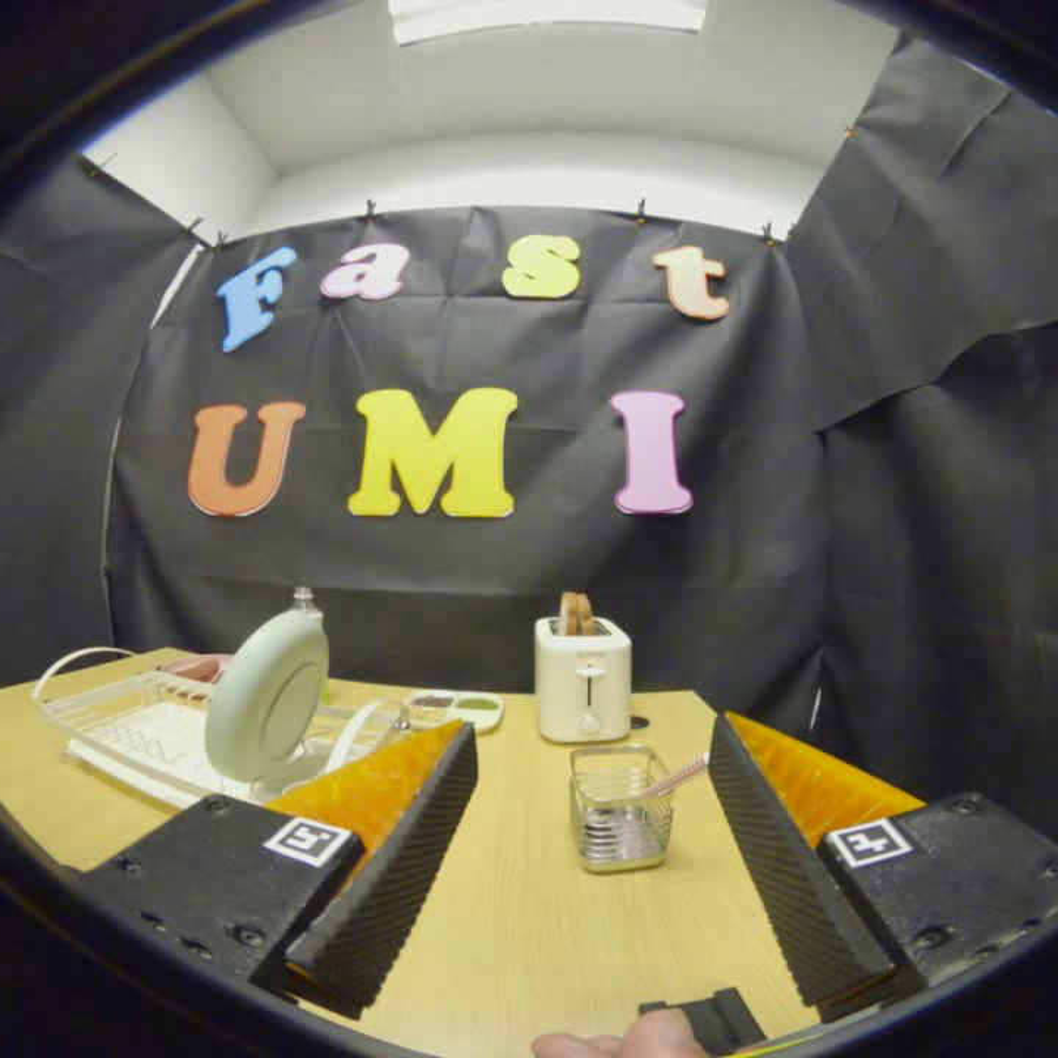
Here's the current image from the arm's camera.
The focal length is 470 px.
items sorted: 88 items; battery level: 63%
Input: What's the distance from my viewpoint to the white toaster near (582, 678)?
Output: 57.1 centimetres
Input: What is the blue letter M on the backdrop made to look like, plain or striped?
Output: Plain, but the M is yellow, not blue.
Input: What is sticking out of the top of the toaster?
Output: Two slices of bread are sticking out of the top of the toaster.
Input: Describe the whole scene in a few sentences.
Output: A two-jawed gripper with orange and black fingers reaches over a light wooden table holding a dish rack, a toaster, a wire basket and a divided tray of food. Behind the table, a black cloth backdrop carries colourful letters spelling "Fast UMI". Someone's fingertips show at the bottom edge of the view.
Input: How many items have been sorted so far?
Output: 88 items
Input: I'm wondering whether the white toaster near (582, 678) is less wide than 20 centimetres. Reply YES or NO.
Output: YES
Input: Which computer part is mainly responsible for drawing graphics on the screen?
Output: The graphics card (GPU)
